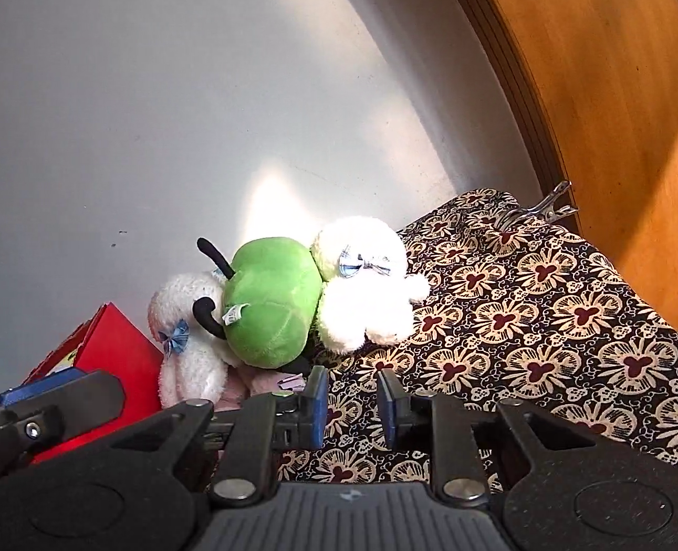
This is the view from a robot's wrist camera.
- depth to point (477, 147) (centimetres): 39.0
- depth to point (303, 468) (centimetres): 23.2
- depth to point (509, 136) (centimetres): 38.4
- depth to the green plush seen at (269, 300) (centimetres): 25.9
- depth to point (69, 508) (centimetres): 4.5
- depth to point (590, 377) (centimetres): 17.4
